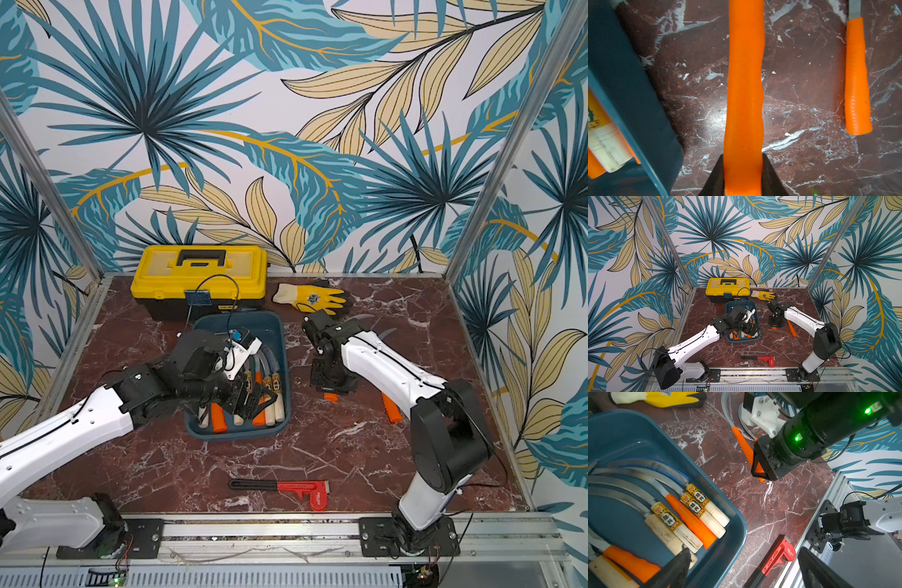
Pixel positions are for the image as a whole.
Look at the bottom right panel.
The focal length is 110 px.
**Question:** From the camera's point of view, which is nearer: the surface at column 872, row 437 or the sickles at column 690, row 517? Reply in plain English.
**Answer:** Between the surface at column 872, row 437 and the sickles at column 690, row 517, the one that comes first in depth is the sickles at column 690, row 517.

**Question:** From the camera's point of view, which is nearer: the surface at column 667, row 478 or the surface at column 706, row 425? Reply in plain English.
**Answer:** Between the surface at column 667, row 478 and the surface at column 706, row 425, the one that comes first in depth is the surface at column 667, row 478.

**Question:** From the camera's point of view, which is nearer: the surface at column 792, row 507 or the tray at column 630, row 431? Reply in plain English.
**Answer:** Between the surface at column 792, row 507 and the tray at column 630, row 431, the one that comes first in depth is the tray at column 630, row 431.

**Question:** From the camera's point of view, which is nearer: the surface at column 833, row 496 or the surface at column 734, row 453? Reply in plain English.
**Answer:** Between the surface at column 833, row 496 and the surface at column 734, row 453, the one that comes first in depth is the surface at column 734, row 453.

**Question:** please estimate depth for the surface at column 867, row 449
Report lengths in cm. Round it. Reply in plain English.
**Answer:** The surface at column 867, row 449 appears at a camera distance of 45 cm.

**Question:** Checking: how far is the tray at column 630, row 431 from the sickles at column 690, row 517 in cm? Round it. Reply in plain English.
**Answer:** The real-world distance between the tray at column 630, row 431 and the sickles at column 690, row 517 is approximately 22 cm.

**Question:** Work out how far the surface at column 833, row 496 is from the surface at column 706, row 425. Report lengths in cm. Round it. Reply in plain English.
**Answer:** Going straight from the surface at column 833, row 496 to the surface at column 706, row 425 covers 58 cm.

